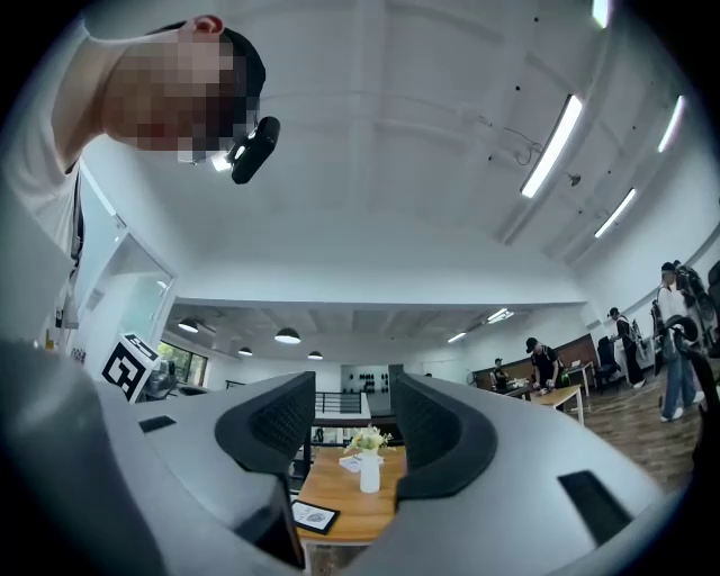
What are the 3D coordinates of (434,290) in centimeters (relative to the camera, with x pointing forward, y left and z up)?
(203.7, -98.2, -2.1)

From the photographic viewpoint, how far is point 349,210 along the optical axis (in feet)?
8.797

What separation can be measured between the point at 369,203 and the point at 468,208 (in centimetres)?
166.5

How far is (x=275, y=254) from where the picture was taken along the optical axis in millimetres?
2193

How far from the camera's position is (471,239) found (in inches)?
104.27

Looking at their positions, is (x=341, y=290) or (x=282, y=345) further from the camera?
(x=282, y=345)

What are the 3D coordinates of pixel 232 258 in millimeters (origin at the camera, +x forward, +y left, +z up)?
(2146, 1815, 453)

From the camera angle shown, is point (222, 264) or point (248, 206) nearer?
point (222, 264)

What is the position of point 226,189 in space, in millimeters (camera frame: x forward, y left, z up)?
(2070, 2048, 1571)

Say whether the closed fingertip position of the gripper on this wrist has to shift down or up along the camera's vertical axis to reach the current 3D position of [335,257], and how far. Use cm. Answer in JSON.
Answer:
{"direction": "up", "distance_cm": 47.6}

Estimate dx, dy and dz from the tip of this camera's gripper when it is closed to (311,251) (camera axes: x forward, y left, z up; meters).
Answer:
(2.134, 0.614, 0.566)

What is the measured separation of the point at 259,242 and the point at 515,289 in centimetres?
407.1

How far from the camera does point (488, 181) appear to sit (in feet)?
6.353

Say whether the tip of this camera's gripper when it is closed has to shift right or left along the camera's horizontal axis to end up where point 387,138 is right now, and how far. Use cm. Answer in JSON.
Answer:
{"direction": "right", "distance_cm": 38.4}

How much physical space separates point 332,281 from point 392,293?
721mm

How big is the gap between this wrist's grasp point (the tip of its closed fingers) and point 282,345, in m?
7.497

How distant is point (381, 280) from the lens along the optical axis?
2.066 m

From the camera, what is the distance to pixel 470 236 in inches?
105.44

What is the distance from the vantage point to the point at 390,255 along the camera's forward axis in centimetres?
228.8

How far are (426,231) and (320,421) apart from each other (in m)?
2.935

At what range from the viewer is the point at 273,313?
17.836ft

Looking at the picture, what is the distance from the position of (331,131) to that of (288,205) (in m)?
1.312

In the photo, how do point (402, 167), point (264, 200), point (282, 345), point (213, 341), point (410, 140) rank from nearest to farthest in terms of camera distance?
point (410, 140) → point (402, 167) → point (264, 200) → point (213, 341) → point (282, 345)

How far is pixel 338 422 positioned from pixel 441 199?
317.8cm

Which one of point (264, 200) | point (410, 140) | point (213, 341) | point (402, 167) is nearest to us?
point (410, 140)

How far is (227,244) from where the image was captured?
2.269 meters
